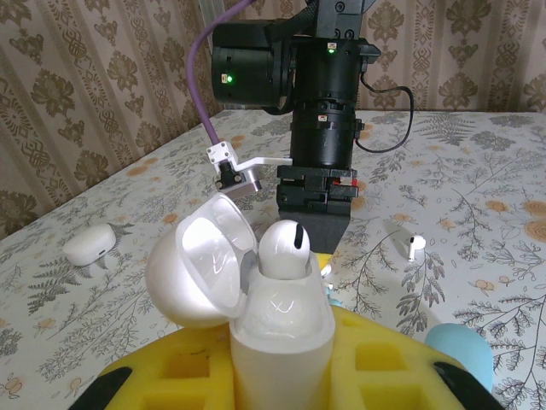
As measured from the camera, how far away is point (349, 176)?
26.0 cm

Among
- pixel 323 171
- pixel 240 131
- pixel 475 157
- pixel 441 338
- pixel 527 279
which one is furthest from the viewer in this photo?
pixel 240 131

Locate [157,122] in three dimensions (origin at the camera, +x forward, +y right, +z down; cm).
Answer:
(71.4, -25.6, -17.9)

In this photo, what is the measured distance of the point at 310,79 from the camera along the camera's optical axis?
26.9cm

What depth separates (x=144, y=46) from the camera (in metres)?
0.661

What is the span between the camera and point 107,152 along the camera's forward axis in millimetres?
624

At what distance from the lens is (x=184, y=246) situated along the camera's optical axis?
0.063m

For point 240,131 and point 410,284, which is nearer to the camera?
point 410,284

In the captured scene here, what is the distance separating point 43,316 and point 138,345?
0.127 m

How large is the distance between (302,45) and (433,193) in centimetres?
25.0

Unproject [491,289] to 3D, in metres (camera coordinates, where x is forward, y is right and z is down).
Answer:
(0.278, 0.183, 0.071)

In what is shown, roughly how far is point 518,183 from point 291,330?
44.7cm

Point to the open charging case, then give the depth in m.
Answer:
(277, 342), 0.059 m

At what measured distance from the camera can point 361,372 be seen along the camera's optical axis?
2.33 inches

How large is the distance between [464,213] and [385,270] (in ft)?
0.422

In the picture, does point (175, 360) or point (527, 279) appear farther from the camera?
point (527, 279)

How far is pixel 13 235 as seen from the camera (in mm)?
484

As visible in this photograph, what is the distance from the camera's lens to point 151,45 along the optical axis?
2.212ft
